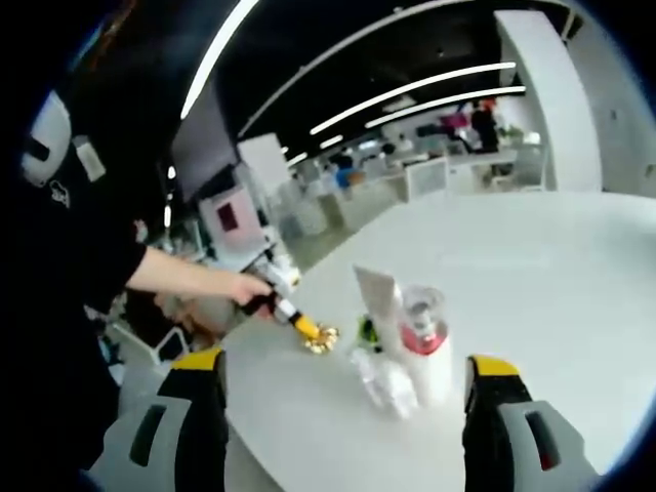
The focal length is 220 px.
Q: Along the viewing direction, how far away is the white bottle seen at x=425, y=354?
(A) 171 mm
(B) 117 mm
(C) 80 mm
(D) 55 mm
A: A
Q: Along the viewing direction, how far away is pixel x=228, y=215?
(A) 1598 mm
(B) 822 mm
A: B
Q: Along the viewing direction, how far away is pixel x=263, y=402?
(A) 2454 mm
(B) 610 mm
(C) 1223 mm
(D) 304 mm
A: D
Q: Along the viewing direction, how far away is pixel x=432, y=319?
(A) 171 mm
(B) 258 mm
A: A
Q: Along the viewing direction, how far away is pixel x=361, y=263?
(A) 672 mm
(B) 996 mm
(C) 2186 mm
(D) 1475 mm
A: A
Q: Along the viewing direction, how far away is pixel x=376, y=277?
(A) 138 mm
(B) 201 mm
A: B
